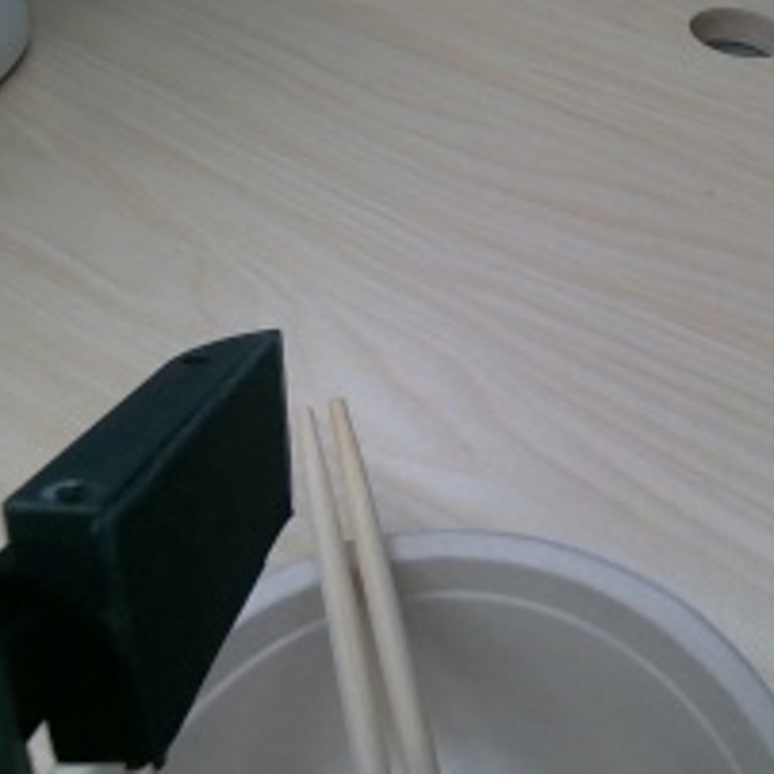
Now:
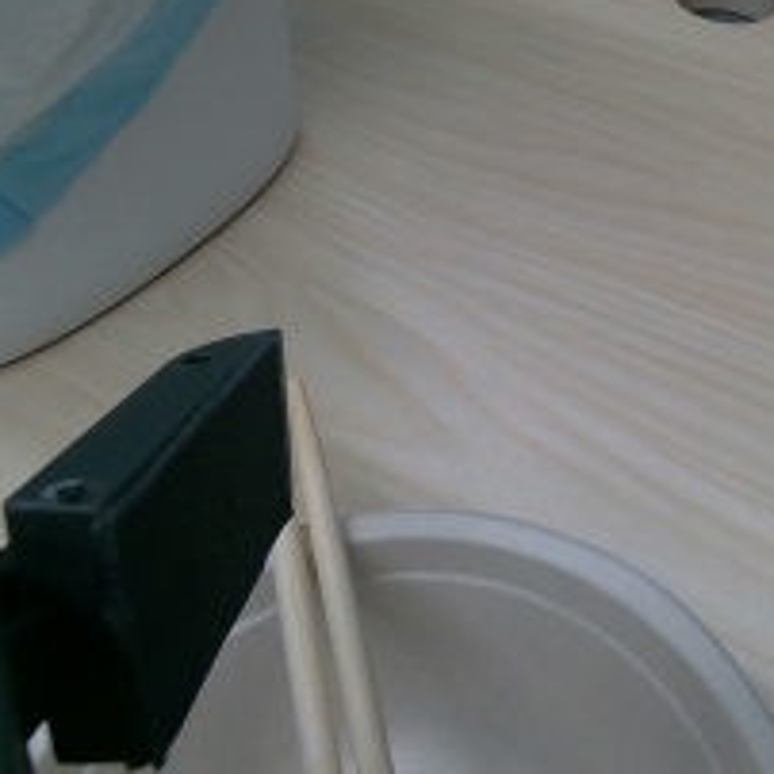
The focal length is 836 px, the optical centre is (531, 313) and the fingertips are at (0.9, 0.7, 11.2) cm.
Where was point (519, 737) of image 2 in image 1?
[554, 753]
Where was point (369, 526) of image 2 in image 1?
[412, 545]
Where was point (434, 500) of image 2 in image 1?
[464, 519]
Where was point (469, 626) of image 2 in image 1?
[510, 645]
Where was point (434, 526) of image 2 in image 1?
[475, 547]
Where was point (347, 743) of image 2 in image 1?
[396, 750]
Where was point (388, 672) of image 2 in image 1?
[432, 685]
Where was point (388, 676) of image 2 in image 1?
[432, 689]
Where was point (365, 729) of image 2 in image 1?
[414, 738]
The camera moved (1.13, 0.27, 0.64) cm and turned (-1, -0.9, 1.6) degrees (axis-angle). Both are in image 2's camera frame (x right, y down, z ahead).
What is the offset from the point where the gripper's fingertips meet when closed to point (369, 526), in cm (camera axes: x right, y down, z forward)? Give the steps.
Same point in image 1: (412, 545)
Lens distortion: small
With the camera's turn undone = (412, 545) rotated by (1, 0.9, -1.6) degrees = (432, 532)
Disparity in x = 432 − 369 = 63 px
Pixels from centre = 432 − 531 = -99 px
Depth = (focal length × move right − pixels from centre × move ahead) ÷ disparity = (836 × 1.13 − (-99) × 0.64) ÷ 63 = (944.68 − (-63.36)) ÷ 63 = 1008.04 ÷ 63 = 16.0 cm
Right of the camera = (x − centre x) × depth ÷ focal length = (369 − 531) × 16.0 ÷ 836 = -3.1 cm
Down from the camera = (y − centre y) × depth ÷ focal length = (526 − 313) × 16.0 ÷ 836 = 4.1 cm
Offset = (right, down, depth) − fingertips = (-3.1, 4.1, 16.0) − (0.9, 0.7, 11.2) = (-4.0, 3.4, 4.8) cm
If I closed now, would that point be between the fingertips? no
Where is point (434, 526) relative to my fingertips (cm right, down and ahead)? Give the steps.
Same point in image 1: (475, 547)
Lens distortion: small
With the camera's turn undone = (475, 547) rotated by (1, 0.9, -1.6) degrees = (495, 532)
Disparity in x = 495 − 434 = 61 px
Pixels from centre = 495 − 531 = -36 px
Depth = (focal length × move right − pixels from centre × move ahead) ÷ disparity = (836 × 1.13 − (-36) × 0.64) ÷ 61 = (944.68 − (-23.04)) ÷ 61 = 967.72 ÷ 61 = 15.9 cm
Right of the camera = (x − centre x) × depth ÷ focal length = (434 − 531) × 15.9 ÷ 836 = -1.8 cm
Down from the camera = (y − centre y) × depth ÷ focal length = (526 − 313) × 15.9 ÷ 836 = 4.1 cm
Offset = (right, down, depth) − fingertips = (-1.8, 4.1, 15.9) − (0.9, 0.7, 11.2) = (-2.7, 3.4, 4.7) cm
If I closed now, would that point be between the fingertips? no
